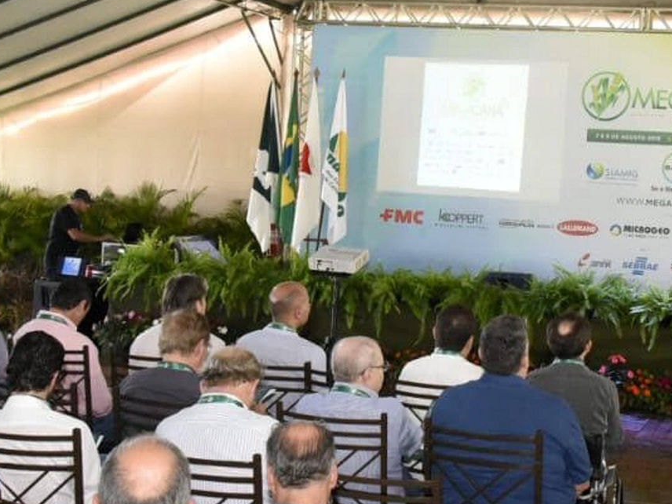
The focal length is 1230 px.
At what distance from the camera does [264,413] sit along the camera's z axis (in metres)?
4.39

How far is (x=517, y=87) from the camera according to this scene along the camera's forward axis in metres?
11.7

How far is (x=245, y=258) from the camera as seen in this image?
9.63 meters

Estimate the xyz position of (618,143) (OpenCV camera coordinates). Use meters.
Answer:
(2.66, -1.02, 11.38)

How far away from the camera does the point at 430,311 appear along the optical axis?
896cm

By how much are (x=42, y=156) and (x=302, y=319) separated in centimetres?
1020

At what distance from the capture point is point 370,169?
1230 cm

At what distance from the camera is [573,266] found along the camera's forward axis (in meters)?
11.5

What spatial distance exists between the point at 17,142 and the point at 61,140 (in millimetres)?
581

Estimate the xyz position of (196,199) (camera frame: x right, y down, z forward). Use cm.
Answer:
(-159, -62, 1444)

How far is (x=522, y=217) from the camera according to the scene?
38.4 ft

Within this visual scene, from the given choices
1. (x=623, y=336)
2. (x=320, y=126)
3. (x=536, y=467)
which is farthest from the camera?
(x=320, y=126)

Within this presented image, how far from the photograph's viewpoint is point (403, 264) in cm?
1215

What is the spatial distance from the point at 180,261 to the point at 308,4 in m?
4.16

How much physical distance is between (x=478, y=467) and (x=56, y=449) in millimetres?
1308

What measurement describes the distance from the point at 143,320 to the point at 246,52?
510 cm

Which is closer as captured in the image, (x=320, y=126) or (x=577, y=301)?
(x=577, y=301)

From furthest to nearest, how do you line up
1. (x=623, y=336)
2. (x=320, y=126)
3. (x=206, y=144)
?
1. (x=206, y=144)
2. (x=320, y=126)
3. (x=623, y=336)

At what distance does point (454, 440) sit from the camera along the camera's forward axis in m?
4.04

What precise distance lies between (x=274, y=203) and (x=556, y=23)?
346 cm

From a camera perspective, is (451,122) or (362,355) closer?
(362,355)

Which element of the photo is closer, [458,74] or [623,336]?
[623,336]

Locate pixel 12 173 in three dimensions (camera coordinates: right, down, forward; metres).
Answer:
(-3.87, -0.96, 15.31)
